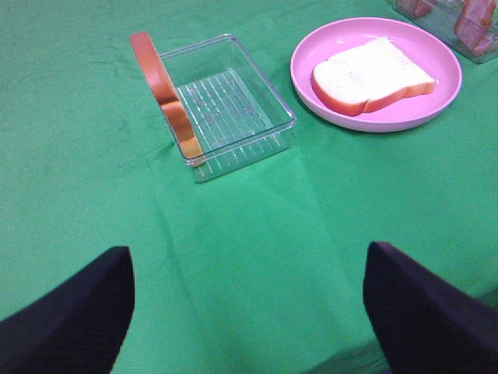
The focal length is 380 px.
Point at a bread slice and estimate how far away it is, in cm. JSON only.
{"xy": [370, 75], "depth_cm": 49.3}
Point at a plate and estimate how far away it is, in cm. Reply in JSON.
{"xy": [341, 35], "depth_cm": 56.1}
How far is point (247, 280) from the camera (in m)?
0.365
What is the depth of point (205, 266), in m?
0.376
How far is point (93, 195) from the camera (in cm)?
43.7
